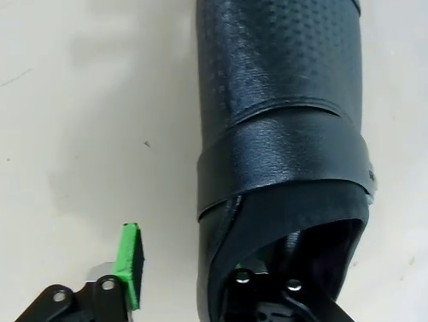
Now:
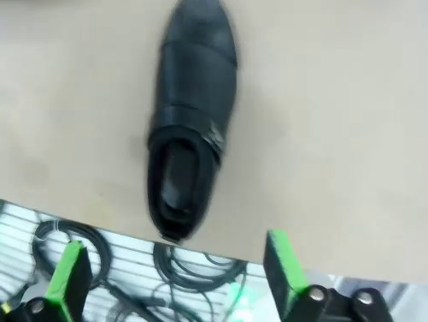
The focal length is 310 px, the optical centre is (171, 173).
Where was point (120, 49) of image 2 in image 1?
[7, 308]
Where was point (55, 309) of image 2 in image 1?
on the gripper
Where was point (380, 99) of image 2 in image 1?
[369, 290]
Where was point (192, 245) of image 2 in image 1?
out of view
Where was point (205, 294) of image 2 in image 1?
out of view
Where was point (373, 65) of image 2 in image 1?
[366, 260]
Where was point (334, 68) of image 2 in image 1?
hidden
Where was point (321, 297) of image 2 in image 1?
on the gripper
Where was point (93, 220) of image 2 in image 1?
out of view
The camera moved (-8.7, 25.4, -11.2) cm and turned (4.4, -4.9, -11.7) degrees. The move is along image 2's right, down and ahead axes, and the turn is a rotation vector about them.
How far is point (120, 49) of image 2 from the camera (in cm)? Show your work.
Same point in image 1: (7, 308)
Lens distortion: too large to triangulate
Depth ≈ 34.5 cm
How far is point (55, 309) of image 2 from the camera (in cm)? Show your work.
Same point in image 1: it moves with the camera, so can't triangulate
Depth ≈ 9.1 cm
